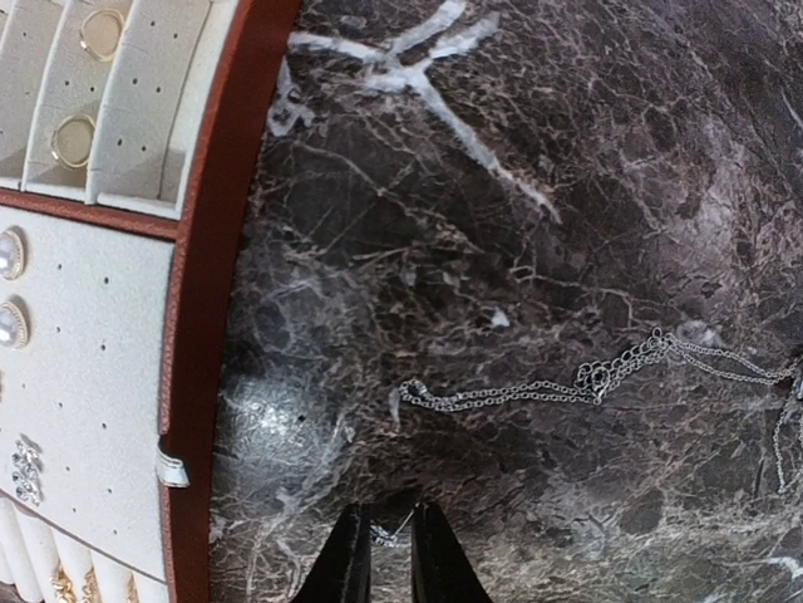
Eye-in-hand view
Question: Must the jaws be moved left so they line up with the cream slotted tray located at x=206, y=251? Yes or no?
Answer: Yes

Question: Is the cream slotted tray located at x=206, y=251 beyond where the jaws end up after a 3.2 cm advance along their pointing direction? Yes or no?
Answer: No

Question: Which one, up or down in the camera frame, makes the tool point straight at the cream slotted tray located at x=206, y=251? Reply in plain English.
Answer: From the wrist cam's viewpoint, getting the tool on the cream slotted tray located at x=206, y=251 means going up.

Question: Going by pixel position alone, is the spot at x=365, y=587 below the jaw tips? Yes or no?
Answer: Yes.

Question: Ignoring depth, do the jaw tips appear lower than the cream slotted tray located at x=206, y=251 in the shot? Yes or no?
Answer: Yes.

